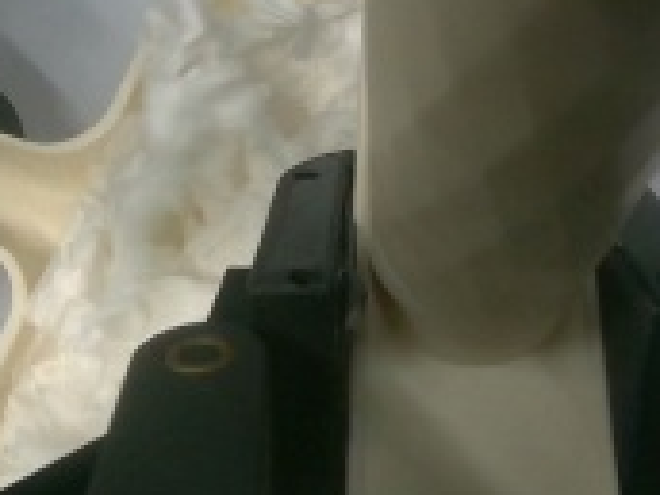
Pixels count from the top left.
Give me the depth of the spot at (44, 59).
Roughly 0.227 m

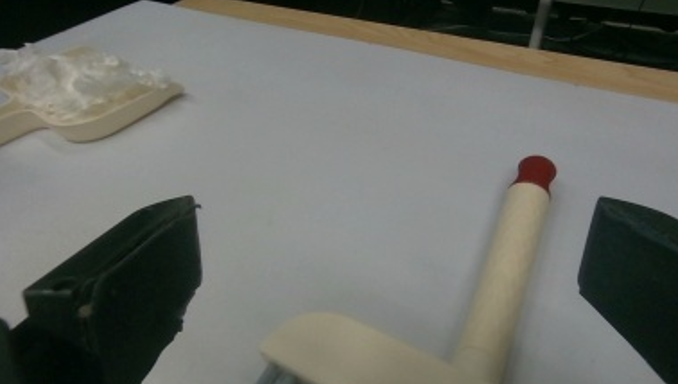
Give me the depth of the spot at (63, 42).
Roughly 0.491 m

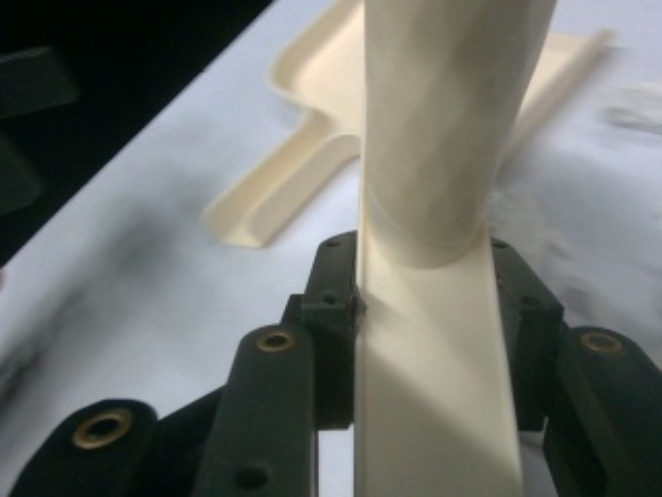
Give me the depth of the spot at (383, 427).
Roughly 0.072 m

